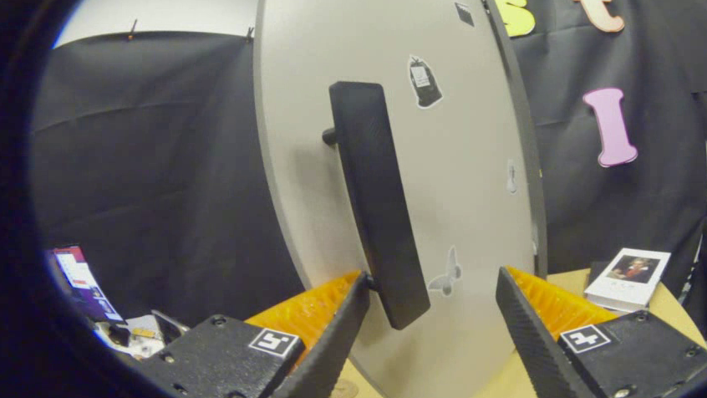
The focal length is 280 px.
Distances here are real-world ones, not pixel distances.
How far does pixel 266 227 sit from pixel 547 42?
4.039ft

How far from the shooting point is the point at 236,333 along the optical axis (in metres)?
0.080

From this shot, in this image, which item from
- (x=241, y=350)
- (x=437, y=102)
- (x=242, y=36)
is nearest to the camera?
(x=241, y=350)

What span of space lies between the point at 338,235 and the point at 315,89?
0.296 feet

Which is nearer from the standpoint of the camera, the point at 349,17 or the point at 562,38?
the point at 349,17

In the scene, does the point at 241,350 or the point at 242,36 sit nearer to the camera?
the point at 241,350

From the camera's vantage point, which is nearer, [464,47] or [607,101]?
[464,47]

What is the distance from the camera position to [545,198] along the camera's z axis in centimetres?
70.8

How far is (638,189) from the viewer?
52.0 cm

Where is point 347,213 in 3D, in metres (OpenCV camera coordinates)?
(-0.004, 0.009, 0.151)

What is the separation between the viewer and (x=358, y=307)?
13.0cm

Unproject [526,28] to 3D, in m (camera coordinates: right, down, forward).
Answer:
(0.555, -0.683, 0.636)

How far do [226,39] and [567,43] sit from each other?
1400mm

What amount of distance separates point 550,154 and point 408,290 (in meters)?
0.807

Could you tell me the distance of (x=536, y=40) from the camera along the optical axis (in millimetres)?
628

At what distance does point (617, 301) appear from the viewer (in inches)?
13.73

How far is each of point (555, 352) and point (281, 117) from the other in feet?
0.517

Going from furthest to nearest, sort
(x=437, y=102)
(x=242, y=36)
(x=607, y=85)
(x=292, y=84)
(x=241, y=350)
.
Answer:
(x=242, y=36)
(x=607, y=85)
(x=437, y=102)
(x=292, y=84)
(x=241, y=350)

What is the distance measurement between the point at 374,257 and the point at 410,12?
9.29 inches

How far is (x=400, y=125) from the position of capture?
18.2 centimetres

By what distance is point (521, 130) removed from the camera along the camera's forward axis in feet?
1.144

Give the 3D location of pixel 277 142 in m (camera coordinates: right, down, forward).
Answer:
(-0.037, -0.030, 0.126)

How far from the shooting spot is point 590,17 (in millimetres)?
463
